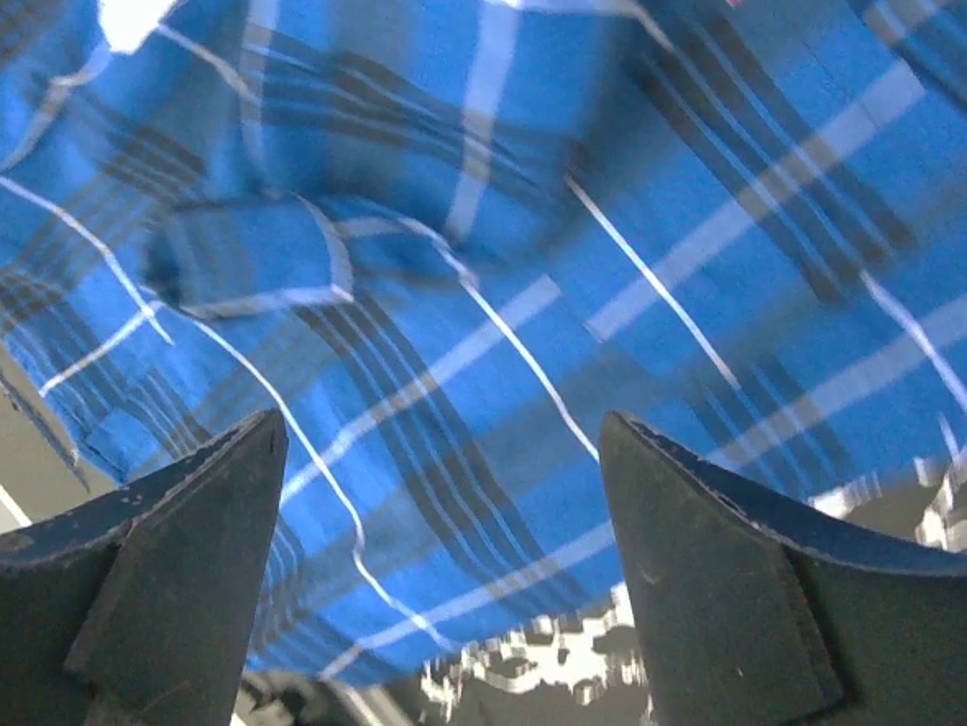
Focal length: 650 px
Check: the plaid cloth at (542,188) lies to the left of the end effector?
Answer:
No.
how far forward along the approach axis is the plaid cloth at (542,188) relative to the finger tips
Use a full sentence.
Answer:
The along-axis distance from the fingertips to the plaid cloth at (542,188) works out to 0.134 m.
